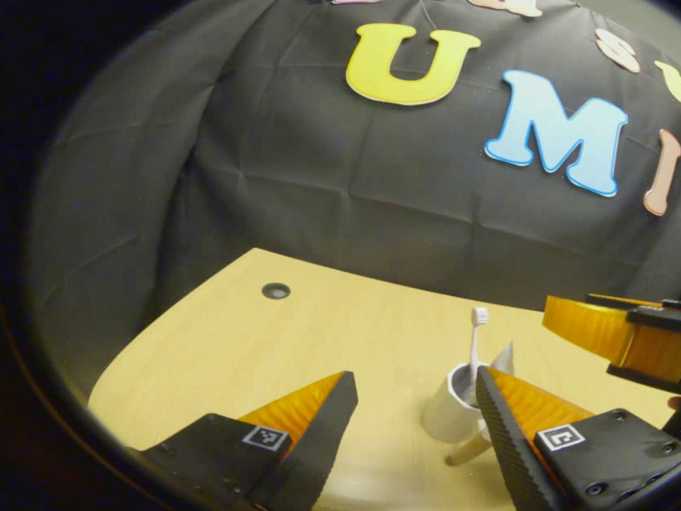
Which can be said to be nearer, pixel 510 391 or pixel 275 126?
pixel 510 391

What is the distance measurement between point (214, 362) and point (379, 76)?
31.08 inches

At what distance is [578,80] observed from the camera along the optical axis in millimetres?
343

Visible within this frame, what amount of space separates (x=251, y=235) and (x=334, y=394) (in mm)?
760

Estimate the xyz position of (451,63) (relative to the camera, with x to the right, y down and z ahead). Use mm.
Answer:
(245, -586, 474)

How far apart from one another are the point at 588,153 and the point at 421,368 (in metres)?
0.767

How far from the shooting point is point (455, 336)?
1.429 feet

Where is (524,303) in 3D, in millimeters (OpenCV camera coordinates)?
(549, 176, 645)

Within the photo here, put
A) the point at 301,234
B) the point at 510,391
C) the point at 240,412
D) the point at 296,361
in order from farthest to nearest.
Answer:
the point at 301,234 > the point at 296,361 > the point at 240,412 > the point at 510,391

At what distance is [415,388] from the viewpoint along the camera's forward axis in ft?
1.029

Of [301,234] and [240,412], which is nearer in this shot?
[240,412]

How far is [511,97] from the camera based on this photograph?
0.456m

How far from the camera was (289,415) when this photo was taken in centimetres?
9.5

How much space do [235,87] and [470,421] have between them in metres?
1.045

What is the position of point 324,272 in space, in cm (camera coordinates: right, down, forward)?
(-4.1, 4.6, 63.2)

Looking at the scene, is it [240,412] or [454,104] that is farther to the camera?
[454,104]

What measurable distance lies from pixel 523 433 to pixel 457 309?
50.6 centimetres

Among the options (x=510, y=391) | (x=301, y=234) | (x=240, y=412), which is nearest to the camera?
(x=510, y=391)

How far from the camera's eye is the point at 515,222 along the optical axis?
1.869ft

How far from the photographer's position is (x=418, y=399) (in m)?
0.295

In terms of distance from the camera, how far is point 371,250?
711mm

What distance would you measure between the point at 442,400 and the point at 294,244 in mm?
632

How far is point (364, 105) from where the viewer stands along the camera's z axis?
1.891 feet
